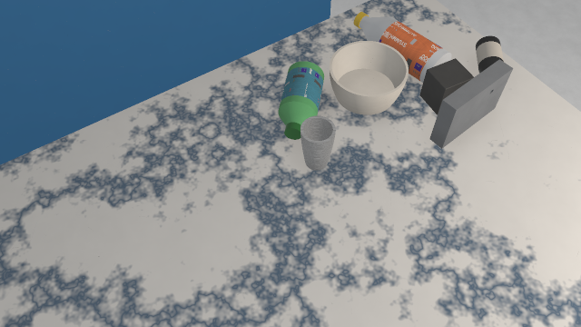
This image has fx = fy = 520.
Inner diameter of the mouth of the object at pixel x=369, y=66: 130 mm
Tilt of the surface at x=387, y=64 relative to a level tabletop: 77 deg
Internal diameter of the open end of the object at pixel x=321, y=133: 46 mm
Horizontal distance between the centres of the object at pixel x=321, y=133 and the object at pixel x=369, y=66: 183 mm
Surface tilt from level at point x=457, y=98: 0 deg
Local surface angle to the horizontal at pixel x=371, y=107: 76 deg
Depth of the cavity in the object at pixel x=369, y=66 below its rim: 56 mm
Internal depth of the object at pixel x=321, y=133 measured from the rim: 77 mm
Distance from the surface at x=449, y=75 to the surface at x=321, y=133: 250 mm
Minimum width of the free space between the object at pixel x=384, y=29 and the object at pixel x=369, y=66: 9 mm
